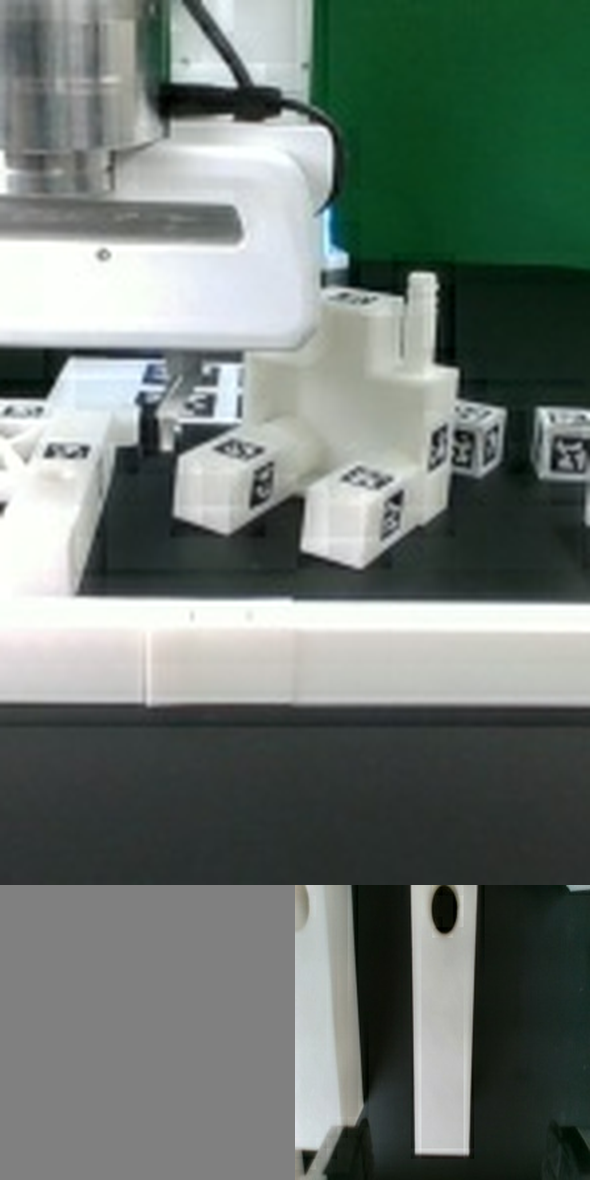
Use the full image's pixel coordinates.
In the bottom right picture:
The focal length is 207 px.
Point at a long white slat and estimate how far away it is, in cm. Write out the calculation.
Pixel: (444, 1043)
Edges: (414, 1020), (472, 1020)
Span in pixels = 472 - 414 = 58 px
True span ≈ 3.0 cm
Distance from the camera = focal length · true span / span in pixels = 207 · 3.0 / 58 = 10.7 cm
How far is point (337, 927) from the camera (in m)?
0.110
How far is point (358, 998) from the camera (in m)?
0.134
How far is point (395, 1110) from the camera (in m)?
0.146
